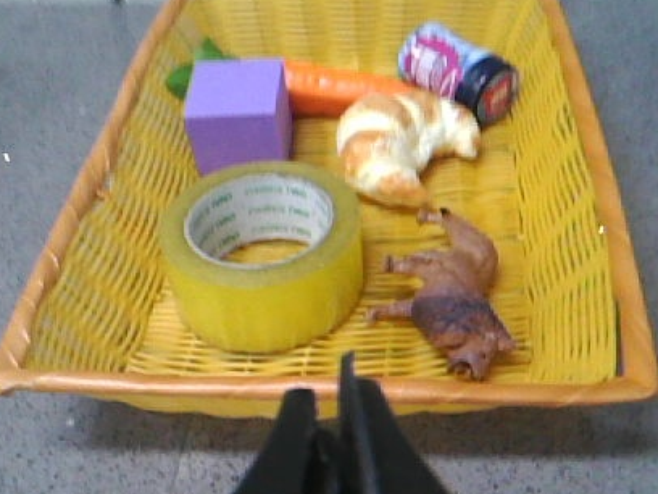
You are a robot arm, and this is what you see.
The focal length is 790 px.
The surface at (65,362) and the surface at (129,141) differ in depth, and the closer of them is the surface at (65,362).
The camera sees the surface at (212,428) at a depth of 15.8 inches.
Judging by eye, the surface at (104,249) is 17.3 inches from the camera.
Looking through the camera, the surface at (545,157) is about 19.1 inches away.
The camera depth at the surface at (233,71) is 20.5 inches.
Along the camera's viewing axis, the surface at (607,34) is 26.5 inches out.
A string stretched from the surface at (212,428) to the surface at (607,34) would measure 19.0 inches.
